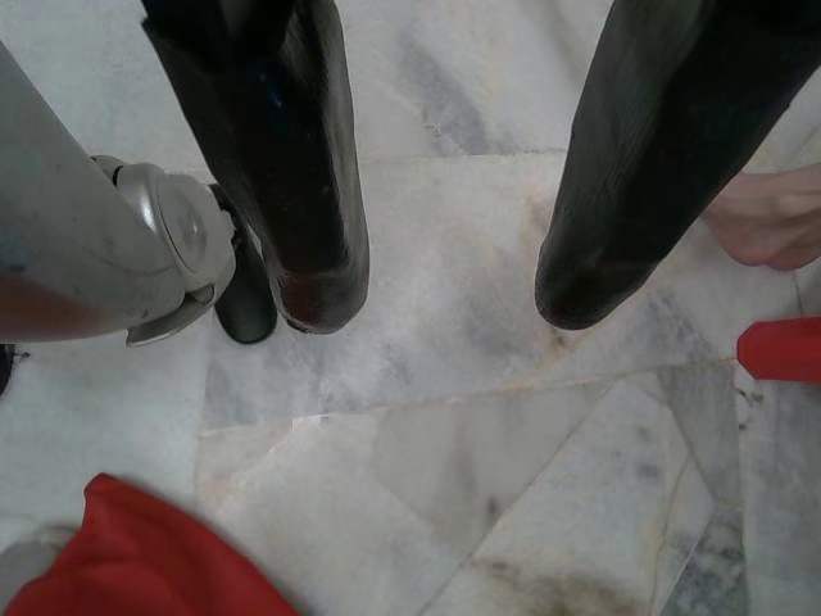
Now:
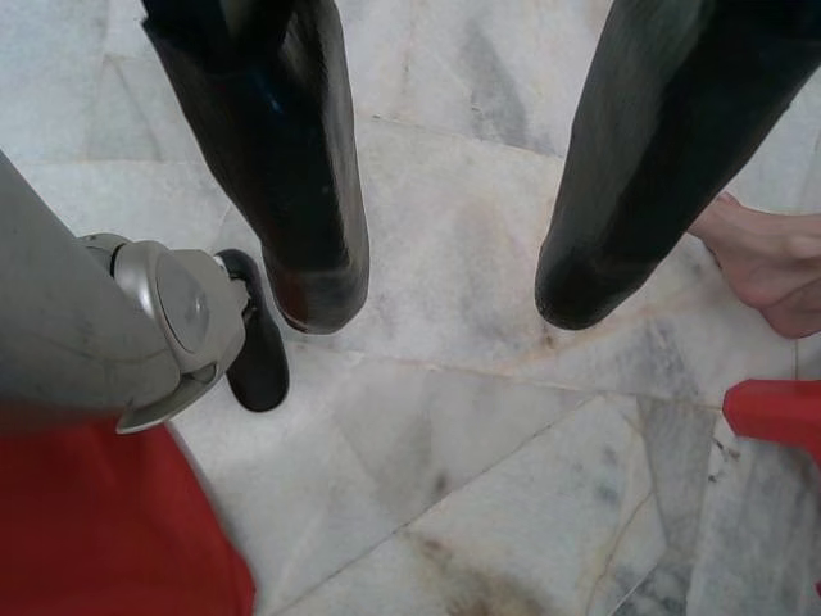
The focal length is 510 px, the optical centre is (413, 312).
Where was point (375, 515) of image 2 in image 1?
[438, 555]
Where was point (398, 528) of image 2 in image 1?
[463, 560]
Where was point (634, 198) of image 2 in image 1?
on the gripper
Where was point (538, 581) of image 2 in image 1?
[604, 570]
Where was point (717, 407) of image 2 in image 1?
[732, 357]
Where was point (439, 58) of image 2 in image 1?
[380, 83]
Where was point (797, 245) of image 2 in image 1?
[785, 202]
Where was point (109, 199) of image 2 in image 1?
hidden
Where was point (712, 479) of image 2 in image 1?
[742, 427]
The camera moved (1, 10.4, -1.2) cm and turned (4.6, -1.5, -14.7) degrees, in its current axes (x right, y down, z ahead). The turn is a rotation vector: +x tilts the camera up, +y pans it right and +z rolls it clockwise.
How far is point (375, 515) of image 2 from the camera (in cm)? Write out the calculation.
Match in image 1: (438, 555)
Lens distortion: small
With the camera's turn undone = (438, 555) rotated by (-4.6, 1.5, 14.7) degrees = (382, 607)
Disparity in y = 607 - 515 = 92 px
Pixels from centre = 607 - 312 = 295 px
Depth = (focal length * move down - pixels from centre * move ahead) / disparity = (510 * 10.4 - 295 * (-1.2)) / 92 = (5304 - (-354)) / 92 = 5658 / 92 = 61.5 cm
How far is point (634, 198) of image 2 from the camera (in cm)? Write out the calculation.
Match in image 1: it moves with the camera, so can't triangulate
Estimated depth: about 6.3 cm
